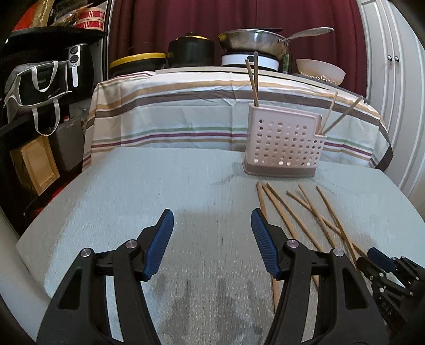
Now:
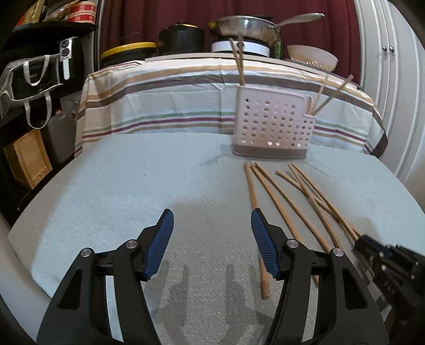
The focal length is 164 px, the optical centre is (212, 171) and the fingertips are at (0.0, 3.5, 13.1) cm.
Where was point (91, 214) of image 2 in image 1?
[106, 232]
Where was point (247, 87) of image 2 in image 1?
[261, 109]
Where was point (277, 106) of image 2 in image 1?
[289, 127]
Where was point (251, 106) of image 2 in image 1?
[264, 127]
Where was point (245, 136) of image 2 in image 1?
[257, 155]
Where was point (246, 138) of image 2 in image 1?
[258, 158]
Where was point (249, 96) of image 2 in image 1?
[263, 117]
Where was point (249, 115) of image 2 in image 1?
[262, 136]
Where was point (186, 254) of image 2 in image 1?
[190, 269]
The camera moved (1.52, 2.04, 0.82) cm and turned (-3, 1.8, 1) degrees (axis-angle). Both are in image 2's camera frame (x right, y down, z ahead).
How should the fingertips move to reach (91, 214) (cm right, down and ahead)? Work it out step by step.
In image 1: (106, 232)
Lens distortion: too large to triangulate
Depth by eye ~ 18.5 cm
Right of the camera ~ -17.7 cm
Down from the camera ~ 6.3 cm
Offset = (right, down, depth) - fingertips = (-17.7, 6.3, 18.5) - (0.0, 3.5, 13.1) = (-17.7, 2.8, 5.4) cm
If I closed now, would that point be between the fingertips? no
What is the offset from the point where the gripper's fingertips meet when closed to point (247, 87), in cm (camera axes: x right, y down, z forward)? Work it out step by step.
In image 1: (261, 109)
Lens distortion: too large to triangulate
Depth by eye ~ 26.3 cm
Right of the camera ~ 6.4 cm
Down from the camera ~ -15.0 cm
Offset = (right, down, depth) - fingertips = (6.4, -15.0, 26.3) - (0.0, 3.5, 13.1) = (6.4, -18.5, 13.2) cm
If I closed now, would that point be between the fingertips? no
